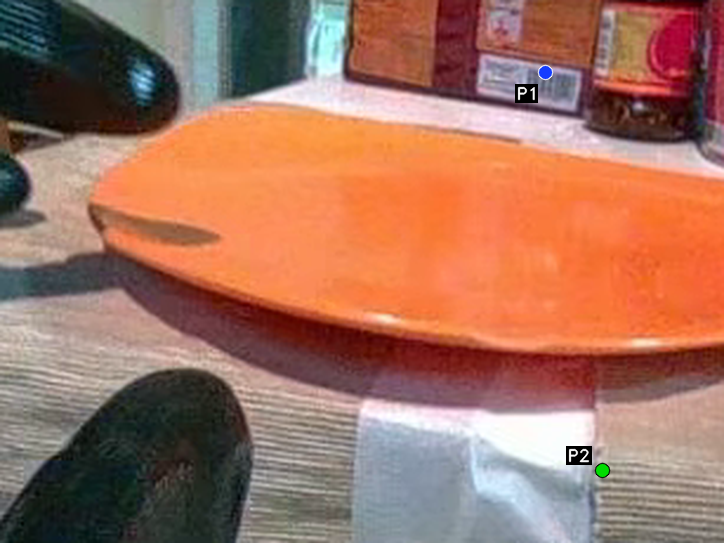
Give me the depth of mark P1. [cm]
About 59.0 cm.

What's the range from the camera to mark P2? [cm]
Looks like 17.4 cm.

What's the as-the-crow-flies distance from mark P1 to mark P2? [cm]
45.1 cm or so.

